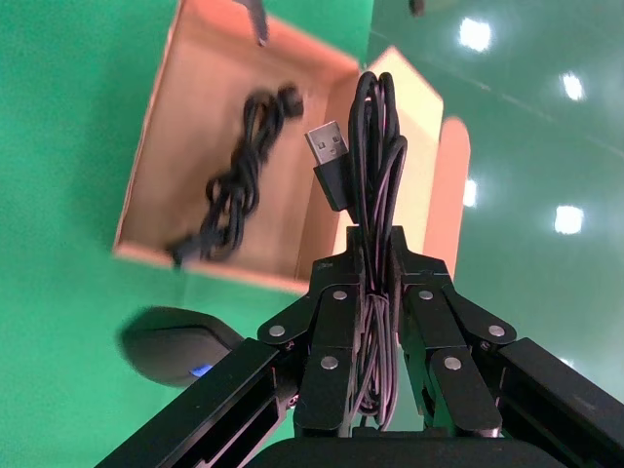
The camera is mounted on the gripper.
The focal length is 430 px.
Depth of the USB plug at pixel (329, 155) from the viewer?
Options: 15.2 cm | 28.2 cm
=> 15.2 cm
Find the distance between the spot at pixel (244, 150) and the camera.
Options: 39.9 cm | 18.8 cm
=> 39.9 cm
How much distance separates the camera from the spot at pixel (184, 102)?
Options: 55.6 cm | 39.4 cm | 78.4 cm | 110.6 cm
=> 39.4 cm
Out of the spot at pixel (343, 441) and the spot at pixel (222, 214), which one is the farther away?
Options: the spot at pixel (343, 441) | the spot at pixel (222, 214)
=> the spot at pixel (222, 214)
From where this photo was taken, how far away is the spot at pixel (2, 308)?
Options: 32.9 cm | 14.9 cm | 22.2 cm | 10.1 cm
=> 32.9 cm
What is the depth value of the spot at pixel (200, 116)?
Options: 9.4 cm | 24.7 cm | 15.3 cm | 40.0 cm
=> 40.0 cm
What's the camera depth reading for the spot at pixel (319, 92)?
Options: 23.1 cm | 45.4 cm
=> 45.4 cm
Distance of the USB plug at pixel (329, 155) relative to the spot at pixel (200, 116)?
Options: 104.8 cm | 202.0 cm | 54.4 cm | 28.2 cm
=> 28.2 cm
